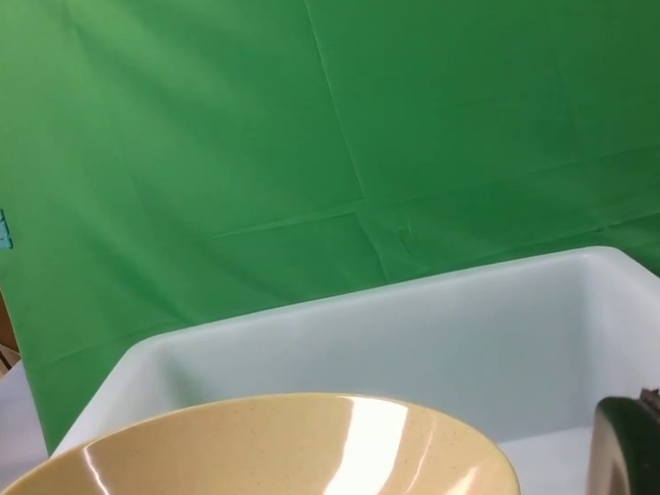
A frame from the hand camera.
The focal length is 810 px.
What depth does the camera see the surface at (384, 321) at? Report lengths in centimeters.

Seen from the camera, the surface at (384, 321) lies at a depth of 64.4 cm.

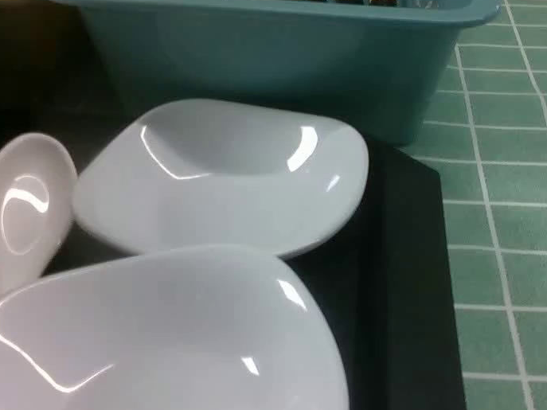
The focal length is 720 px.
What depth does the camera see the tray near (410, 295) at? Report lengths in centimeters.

Seen from the camera, the tray near (410, 295) lies at a depth of 27.4 cm.

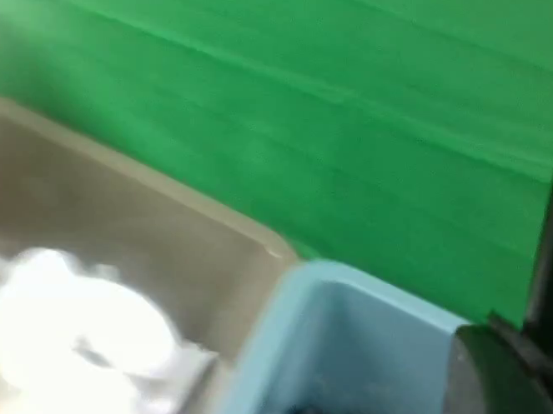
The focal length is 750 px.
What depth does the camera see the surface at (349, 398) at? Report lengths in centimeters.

Seen from the camera, the surface at (349, 398) lies at a depth of 39.1 cm.

